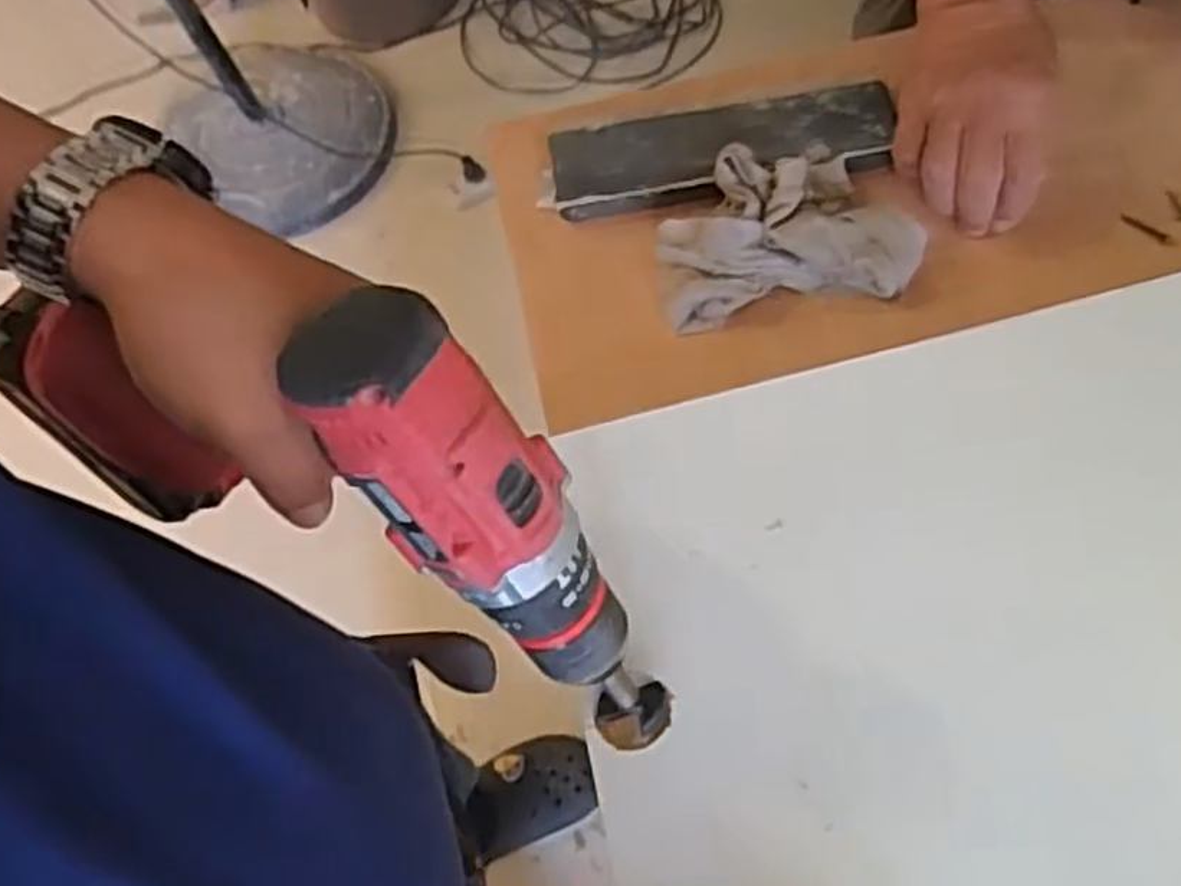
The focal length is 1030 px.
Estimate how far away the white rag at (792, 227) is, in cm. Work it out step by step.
Edges: (660, 268), (921, 223)
True size: about 15.5 cm
Apparent size = sqrt((921 - 660)^2 + (268 - 223)^2) = 265 px
Depth = focal length * true size / apparent size = 1030 * 15.5 / 265 = 60.2 cm
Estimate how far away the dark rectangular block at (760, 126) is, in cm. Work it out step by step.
Edges: (549, 178), (896, 119)
True size: about 22.2 cm
Apparent size = sqrt((896 - 549)^2 + (178 - 119)^2) = 352 px
Depth = focal length * true size / apparent size = 1030 * 22.2 / 352 = 65.0 cm
